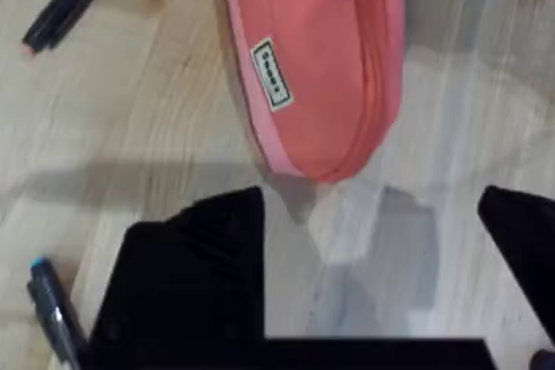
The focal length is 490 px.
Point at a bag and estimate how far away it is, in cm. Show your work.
Location: (309, 47)
Endpoints: (237, 50), (404, 50)
Size in the image = 404 - 237 = 167 px
Physical size ≈ 9.2 cm
Depth = focal length * physical size / size in the image = 490 * 9.2 / 167 = 27.0 cm
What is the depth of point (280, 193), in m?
0.301
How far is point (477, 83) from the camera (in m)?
0.334
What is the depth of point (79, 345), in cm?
26.6
